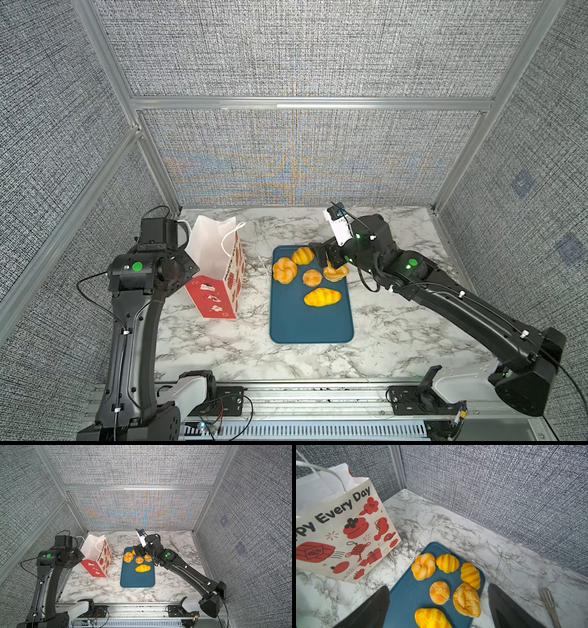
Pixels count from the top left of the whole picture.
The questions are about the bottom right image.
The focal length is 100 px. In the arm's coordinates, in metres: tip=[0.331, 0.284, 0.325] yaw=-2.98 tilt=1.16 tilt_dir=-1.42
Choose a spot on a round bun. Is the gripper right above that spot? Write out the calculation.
Round bun: at (439, 592)
Going straight down, the gripper lands at: (436, 615)
Gap right in the picture ≈ 0.009 m
Gap up in the picture ≈ 0.054 m
Picture right, in the arm's axes = (cos(yaw), sin(yaw)) = (cos(-2.98), sin(-2.98)) = (-0.987, -0.161)
Picture up, in the arm's axes = (-sin(yaw), cos(yaw)) = (0.161, -0.987)
Move = gap right * picture right + gap up * picture up = 0.009 * (-0.987, -0.161) + 0.054 * (0.161, -0.987) = (0.000, -0.055) m
New position = tip + move = (0.331, 0.284) + (0.000, -0.055) = (0.331, 0.229) m
Distance to move = sqrt(0.000^2 + (-0.055)^2) = 0.055 m
Lined up (within 0.02 m)? 0.055 >= 0.02, so no
